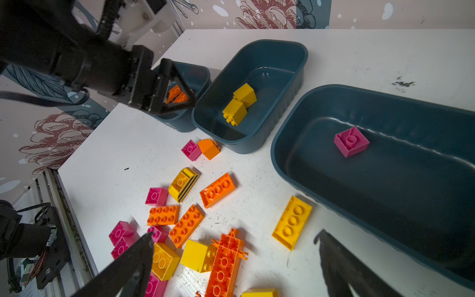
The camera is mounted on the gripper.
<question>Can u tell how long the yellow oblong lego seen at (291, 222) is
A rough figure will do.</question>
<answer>64mm.</answer>
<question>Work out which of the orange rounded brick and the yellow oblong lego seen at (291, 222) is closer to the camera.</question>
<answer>The yellow oblong lego.</answer>
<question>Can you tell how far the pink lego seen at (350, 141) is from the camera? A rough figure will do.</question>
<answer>257mm.</answer>
